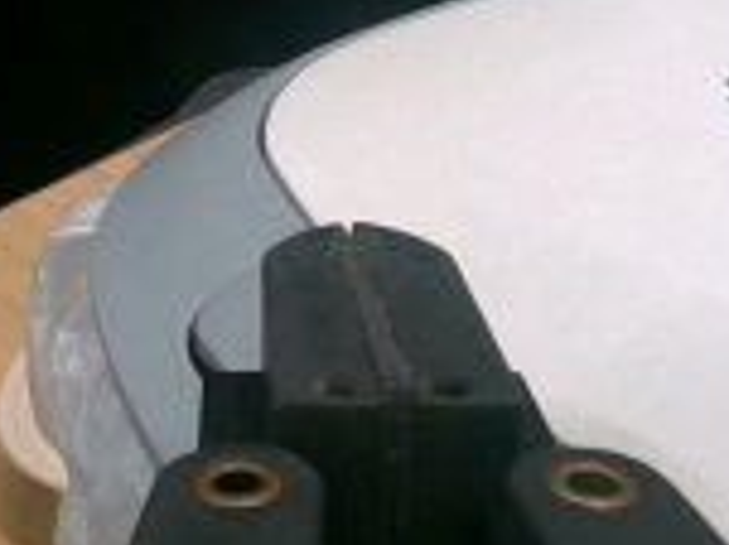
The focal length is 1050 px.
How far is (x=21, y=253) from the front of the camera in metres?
0.62

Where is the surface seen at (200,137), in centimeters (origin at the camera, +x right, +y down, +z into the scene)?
(-3.1, -2.5, 19.3)

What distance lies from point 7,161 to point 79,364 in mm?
1377

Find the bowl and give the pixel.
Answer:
[16,412]

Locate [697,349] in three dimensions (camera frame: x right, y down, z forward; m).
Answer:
(0.040, 0.009, 0.133)

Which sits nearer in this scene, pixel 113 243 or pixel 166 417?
pixel 166 417

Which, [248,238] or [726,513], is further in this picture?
[248,238]

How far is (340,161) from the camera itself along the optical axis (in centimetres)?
17.7

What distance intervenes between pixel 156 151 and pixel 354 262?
0.09 metres

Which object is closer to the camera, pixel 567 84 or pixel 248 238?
pixel 248 238

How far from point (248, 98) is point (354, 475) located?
135 mm

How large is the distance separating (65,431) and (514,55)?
0.11 meters

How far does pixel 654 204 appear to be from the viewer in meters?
0.16

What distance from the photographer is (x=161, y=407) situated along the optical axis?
0.13 meters

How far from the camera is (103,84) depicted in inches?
58.66

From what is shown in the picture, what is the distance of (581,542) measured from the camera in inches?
2.66

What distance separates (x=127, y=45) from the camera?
1.48m

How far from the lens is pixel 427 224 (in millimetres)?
160
